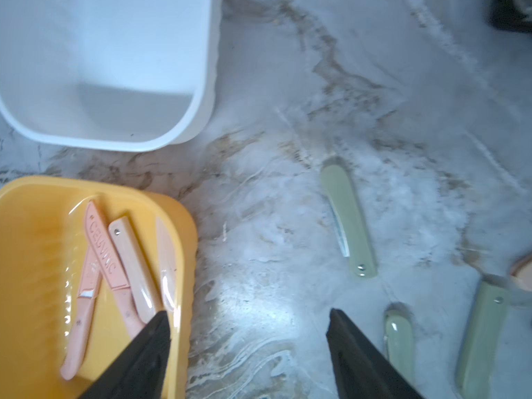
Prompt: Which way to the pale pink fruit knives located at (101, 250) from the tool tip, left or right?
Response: Left.

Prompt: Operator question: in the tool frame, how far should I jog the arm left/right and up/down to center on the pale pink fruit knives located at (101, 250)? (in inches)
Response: Left by 5.7 in and down by 2.4 in.

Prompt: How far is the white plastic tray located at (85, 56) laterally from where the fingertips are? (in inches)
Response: Left by 6.4 in.

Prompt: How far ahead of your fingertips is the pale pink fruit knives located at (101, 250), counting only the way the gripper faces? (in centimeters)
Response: 11.4 cm.

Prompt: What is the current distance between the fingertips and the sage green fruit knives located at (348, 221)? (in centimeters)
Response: 13.7 cm.

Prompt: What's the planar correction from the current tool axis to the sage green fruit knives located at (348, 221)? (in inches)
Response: Right by 3.3 in and down by 0.9 in.

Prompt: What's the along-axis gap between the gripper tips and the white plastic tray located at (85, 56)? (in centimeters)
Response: 19.4 cm.

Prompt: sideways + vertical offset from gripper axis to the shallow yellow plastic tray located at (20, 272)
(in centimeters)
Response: Left by 20.6 cm and down by 6.4 cm.

